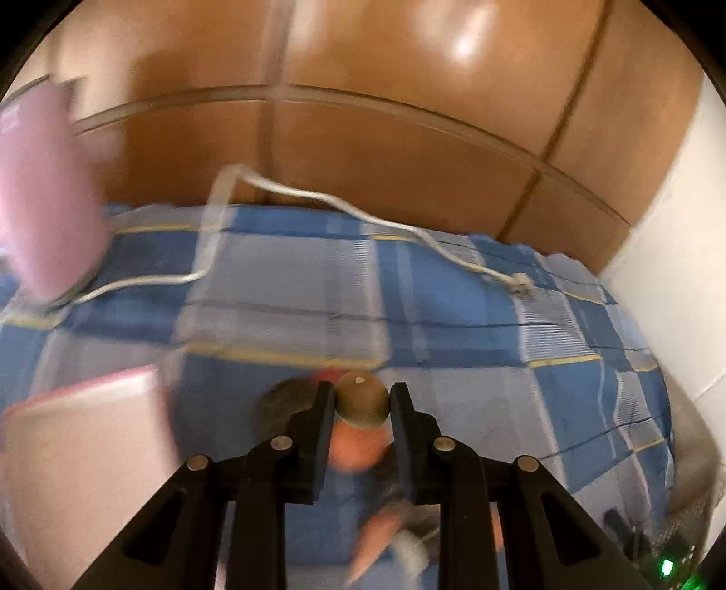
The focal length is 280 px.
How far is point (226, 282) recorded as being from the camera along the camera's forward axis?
245mm

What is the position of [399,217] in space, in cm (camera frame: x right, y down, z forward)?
(5.6, -14.5, 39.0)

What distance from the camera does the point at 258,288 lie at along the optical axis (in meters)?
0.250

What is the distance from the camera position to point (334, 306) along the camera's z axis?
0.260 metres

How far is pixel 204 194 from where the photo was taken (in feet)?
1.042

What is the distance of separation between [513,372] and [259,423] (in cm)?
24.9

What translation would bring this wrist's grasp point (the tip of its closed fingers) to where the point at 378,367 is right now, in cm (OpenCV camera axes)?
(1.5, 0.9, 10.1)

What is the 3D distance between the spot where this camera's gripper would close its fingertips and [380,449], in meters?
0.059

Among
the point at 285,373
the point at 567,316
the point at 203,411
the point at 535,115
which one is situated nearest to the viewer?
the point at 203,411

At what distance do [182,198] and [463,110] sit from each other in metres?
0.396

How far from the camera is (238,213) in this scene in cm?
30.8

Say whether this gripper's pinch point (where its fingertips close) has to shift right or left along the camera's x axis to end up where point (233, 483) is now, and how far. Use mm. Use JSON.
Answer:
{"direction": "left", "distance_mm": 37}

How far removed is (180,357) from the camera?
0.186 m

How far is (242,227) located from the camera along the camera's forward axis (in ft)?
0.971

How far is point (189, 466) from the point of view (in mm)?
63

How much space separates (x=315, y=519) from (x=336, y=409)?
0.099 metres

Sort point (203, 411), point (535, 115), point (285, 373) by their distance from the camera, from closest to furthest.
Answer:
point (203, 411), point (285, 373), point (535, 115)

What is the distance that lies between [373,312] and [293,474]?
0.208m

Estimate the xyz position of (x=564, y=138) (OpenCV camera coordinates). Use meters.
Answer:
(0.312, -0.273, 0.274)

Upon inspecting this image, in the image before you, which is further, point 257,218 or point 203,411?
point 257,218

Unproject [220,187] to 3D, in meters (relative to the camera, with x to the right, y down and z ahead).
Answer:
(-0.190, -0.175, 0.315)

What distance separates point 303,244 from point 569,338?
34.5cm

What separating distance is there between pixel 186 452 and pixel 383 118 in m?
0.385

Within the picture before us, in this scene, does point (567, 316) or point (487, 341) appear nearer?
point (487, 341)

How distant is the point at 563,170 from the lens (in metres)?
0.320

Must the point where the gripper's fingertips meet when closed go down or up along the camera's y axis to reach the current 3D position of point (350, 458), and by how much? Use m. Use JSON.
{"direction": "down", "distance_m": 0.052}
